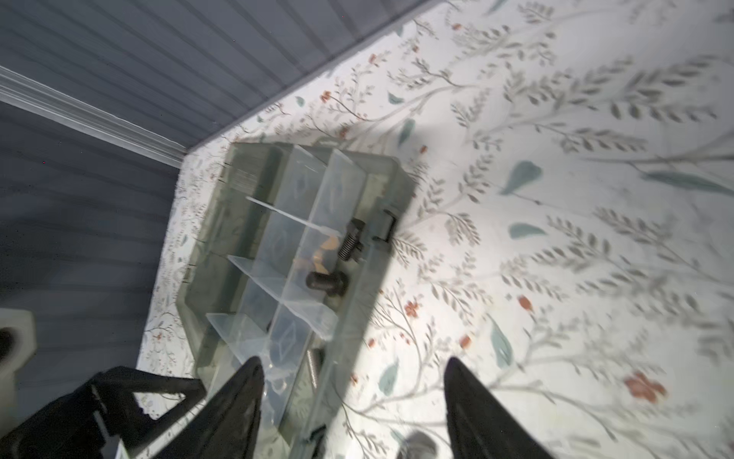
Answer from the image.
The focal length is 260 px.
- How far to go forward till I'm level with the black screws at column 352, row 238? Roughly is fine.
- Approx. 6 inches
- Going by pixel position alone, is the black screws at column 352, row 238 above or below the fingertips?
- Above
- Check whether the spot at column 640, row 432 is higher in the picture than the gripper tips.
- No
